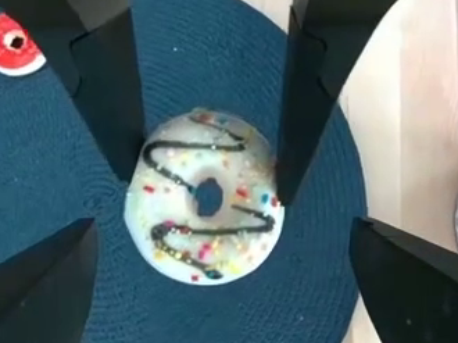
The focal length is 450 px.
Suppose the cream donut located at (201, 249) is dragged straight away from the red donut located at (14, 56). Which way does it move in the camera's view, left or right? right
A sideways reach starts at the cream donut located at (201, 249) and ends at the red donut located at (14, 56). Which image direction is that, right or left? left
